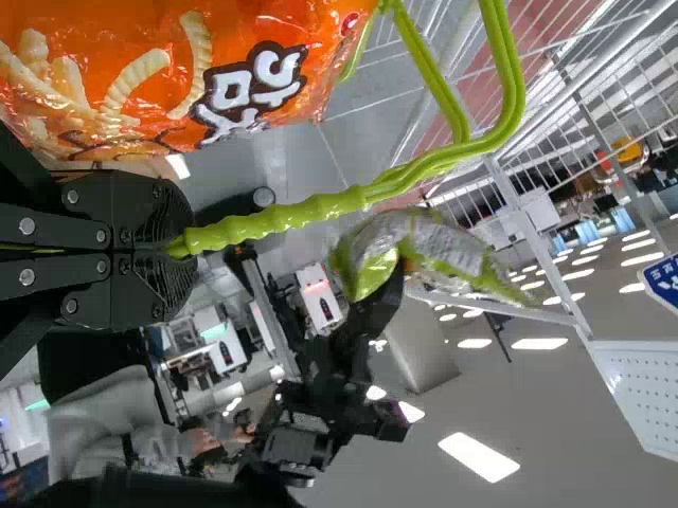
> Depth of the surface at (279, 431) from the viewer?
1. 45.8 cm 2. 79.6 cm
1
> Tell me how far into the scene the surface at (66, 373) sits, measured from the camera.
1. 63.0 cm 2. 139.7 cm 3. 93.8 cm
2
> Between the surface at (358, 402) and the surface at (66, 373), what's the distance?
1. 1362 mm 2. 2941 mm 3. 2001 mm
1
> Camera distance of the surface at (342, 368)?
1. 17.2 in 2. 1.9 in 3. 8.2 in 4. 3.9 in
1
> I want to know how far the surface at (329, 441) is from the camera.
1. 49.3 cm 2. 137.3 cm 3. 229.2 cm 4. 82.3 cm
1
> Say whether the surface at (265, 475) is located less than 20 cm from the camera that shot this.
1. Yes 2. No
2
